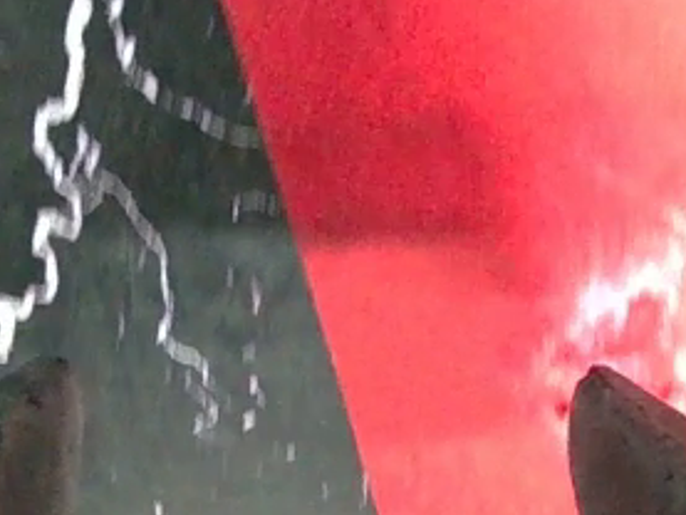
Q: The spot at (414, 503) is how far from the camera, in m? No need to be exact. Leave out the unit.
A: 0.20
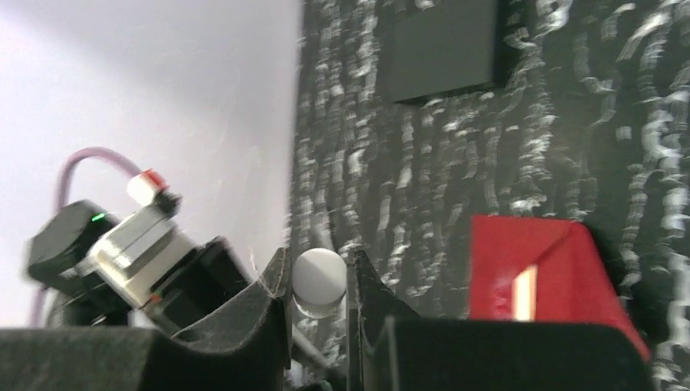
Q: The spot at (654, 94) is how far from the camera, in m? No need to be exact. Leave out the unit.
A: 0.30
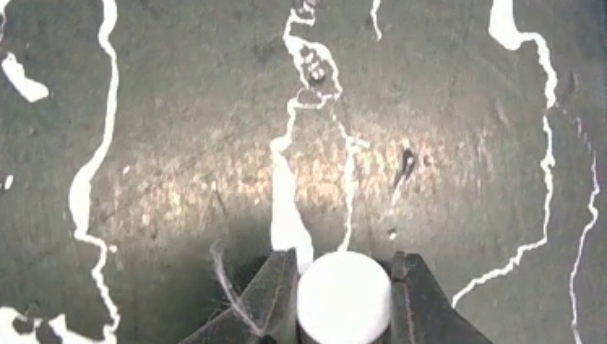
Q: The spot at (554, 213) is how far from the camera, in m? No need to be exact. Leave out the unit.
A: 0.16
